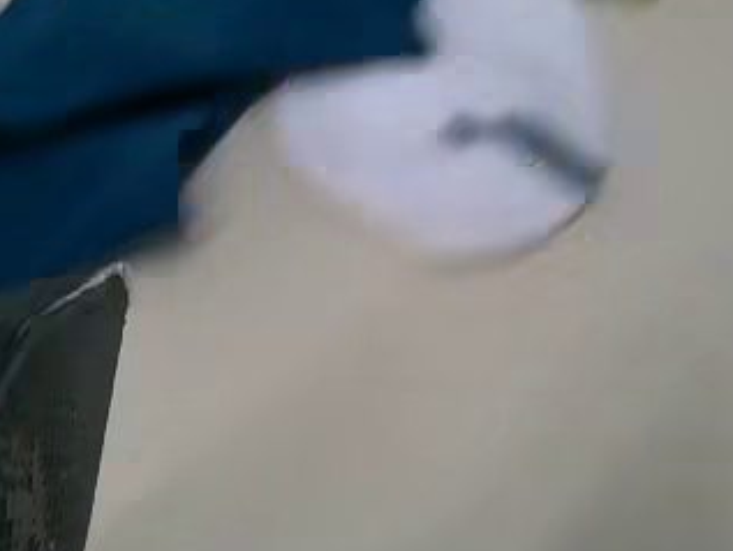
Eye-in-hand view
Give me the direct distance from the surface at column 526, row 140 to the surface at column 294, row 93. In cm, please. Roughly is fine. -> 6
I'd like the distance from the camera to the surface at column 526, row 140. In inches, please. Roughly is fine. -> 8
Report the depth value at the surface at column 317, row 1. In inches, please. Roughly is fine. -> 10
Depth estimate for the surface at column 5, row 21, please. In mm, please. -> 241
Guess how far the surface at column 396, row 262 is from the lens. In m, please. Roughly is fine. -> 0.19
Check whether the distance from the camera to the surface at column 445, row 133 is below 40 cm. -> Yes.
